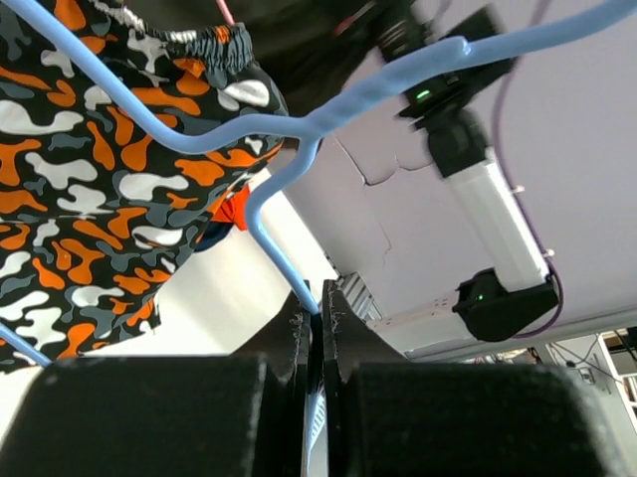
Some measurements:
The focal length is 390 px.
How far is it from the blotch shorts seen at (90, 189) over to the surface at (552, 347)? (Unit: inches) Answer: 43.1
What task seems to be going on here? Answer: Handling clothing with a hanger.
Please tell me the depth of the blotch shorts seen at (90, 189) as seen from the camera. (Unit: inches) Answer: 14.5
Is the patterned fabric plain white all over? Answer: No, it's multicoloured.
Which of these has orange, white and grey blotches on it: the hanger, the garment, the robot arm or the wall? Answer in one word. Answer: Garment
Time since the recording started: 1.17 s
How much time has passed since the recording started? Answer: 1.17 seconds have passed since the recording started.
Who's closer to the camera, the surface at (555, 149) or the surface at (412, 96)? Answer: surface at (412, 96)
